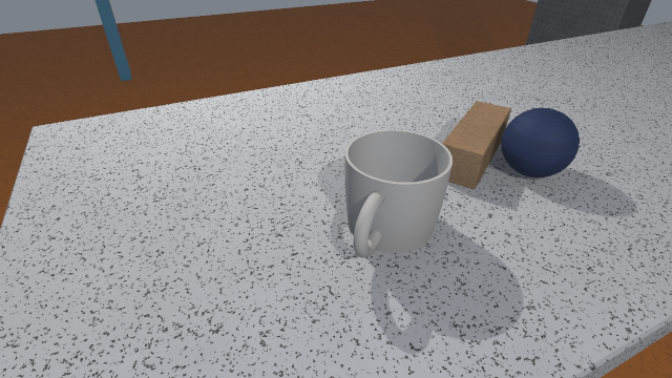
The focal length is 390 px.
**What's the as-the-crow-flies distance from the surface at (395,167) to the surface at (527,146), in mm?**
Roughly 123 millimetres.

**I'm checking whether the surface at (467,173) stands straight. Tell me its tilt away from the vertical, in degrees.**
Roughly 0 degrees.

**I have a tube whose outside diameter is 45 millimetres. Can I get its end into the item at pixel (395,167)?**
Yes.

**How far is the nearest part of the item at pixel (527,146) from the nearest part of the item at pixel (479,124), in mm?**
Roughly 5 millimetres.

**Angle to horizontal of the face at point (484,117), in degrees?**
Roughly 0 degrees.

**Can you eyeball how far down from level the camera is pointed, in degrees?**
Roughly 36 degrees.

